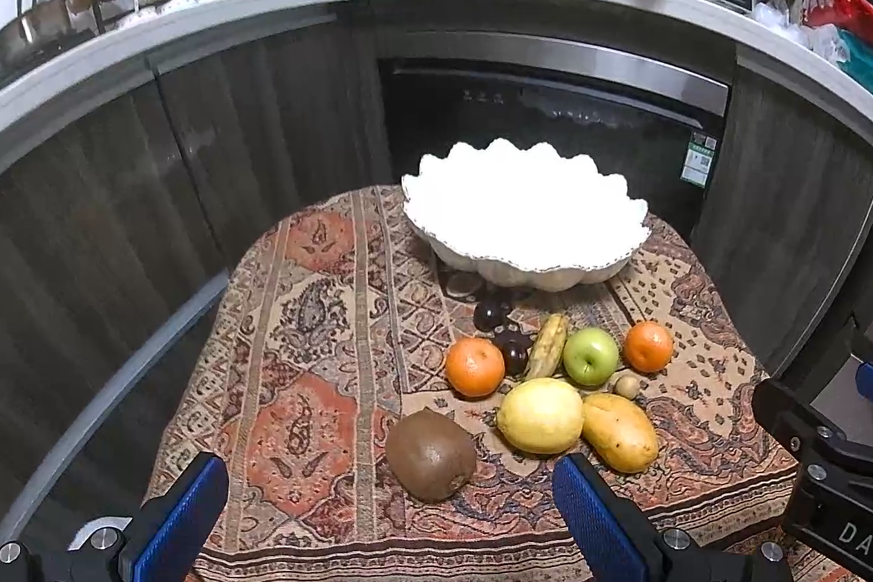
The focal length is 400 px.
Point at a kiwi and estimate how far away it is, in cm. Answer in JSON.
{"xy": [432, 456], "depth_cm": 24.1}
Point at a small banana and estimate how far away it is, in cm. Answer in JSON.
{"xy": [546, 351], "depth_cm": 30.7}
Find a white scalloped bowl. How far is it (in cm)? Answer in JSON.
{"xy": [535, 217], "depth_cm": 46.6}
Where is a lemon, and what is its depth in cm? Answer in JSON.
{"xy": [539, 418], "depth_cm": 24.9}
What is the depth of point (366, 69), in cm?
61.1
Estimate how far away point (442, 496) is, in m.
0.245
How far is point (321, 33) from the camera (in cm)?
51.2
